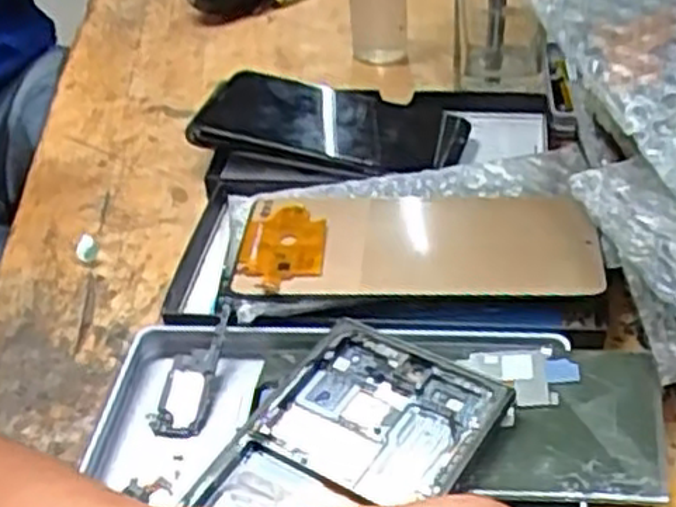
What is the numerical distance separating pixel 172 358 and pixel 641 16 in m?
0.231

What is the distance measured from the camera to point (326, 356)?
0.344 m

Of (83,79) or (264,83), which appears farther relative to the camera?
(83,79)

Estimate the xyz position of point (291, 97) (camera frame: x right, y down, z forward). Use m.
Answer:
(-0.024, -0.083, 0.501)

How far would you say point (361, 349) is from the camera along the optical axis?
13.61 inches

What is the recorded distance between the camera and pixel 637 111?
0.312 m

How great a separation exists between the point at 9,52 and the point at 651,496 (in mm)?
684

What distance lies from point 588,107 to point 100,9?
1.336 ft

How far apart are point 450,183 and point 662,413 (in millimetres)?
155

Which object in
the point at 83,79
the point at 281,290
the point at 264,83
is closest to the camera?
the point at 281,290

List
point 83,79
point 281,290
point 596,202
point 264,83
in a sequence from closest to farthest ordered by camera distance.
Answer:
1. point 596,202
2. point 281,290
3. point 264,83
4. point 83,79

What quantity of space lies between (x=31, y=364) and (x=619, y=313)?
0.255 meters

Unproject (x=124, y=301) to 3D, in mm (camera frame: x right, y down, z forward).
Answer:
(-97, 23, 421)

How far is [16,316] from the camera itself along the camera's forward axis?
41.8 centimetres

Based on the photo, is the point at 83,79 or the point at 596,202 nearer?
the point at 596,202

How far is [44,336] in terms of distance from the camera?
0.407 metres

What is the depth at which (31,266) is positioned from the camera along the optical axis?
446 mm

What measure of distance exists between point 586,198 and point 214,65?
0.335 metres

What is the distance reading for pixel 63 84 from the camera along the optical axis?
0.592 metres

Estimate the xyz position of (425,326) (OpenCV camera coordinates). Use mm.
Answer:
(36, 30, 367)

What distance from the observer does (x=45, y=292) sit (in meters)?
0.430

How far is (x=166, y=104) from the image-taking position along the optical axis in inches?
21.97
